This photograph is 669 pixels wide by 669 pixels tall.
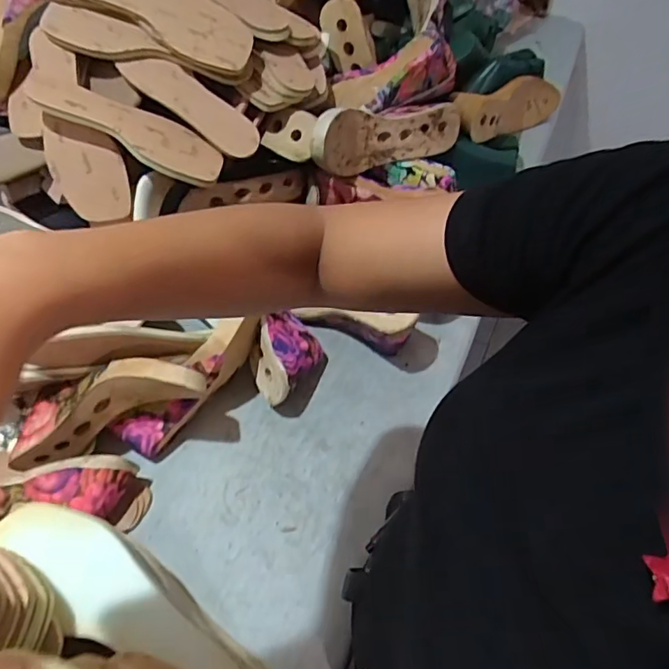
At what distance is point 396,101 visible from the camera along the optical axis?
76.7 cm

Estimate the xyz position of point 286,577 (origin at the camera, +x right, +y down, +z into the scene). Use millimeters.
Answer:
(-50, 255, 572)

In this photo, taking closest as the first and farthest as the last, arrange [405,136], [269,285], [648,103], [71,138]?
1. [269,285]
2. [71,138]
3. [405,136]
4. [648,103]

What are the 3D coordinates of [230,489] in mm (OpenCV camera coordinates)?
(-120, 179, 631)

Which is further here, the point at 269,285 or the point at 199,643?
the point at 199,643

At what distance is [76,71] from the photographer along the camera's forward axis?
0.66 meters

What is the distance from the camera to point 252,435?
0.66m

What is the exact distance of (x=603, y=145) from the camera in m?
1.33

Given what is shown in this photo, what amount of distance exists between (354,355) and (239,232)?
40.6 centimetres

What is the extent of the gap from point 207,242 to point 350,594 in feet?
1.01

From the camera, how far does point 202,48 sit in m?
0.64

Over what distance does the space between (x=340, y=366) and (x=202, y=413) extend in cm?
18.1

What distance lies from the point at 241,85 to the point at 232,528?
0.53 meters

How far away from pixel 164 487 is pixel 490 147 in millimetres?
658

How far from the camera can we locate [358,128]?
70.1cm

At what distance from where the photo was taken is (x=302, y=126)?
69.6 centimetres

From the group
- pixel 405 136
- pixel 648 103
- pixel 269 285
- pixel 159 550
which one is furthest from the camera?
pixel 648 103

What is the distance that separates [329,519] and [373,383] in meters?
0.18

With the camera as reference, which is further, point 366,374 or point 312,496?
point 366,374

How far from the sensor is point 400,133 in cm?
72.7

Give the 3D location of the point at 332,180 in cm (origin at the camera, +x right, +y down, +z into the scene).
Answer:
(-0.2, -20.5, 72.6)

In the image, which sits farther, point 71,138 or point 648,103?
point 648,103

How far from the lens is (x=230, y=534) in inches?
23.64
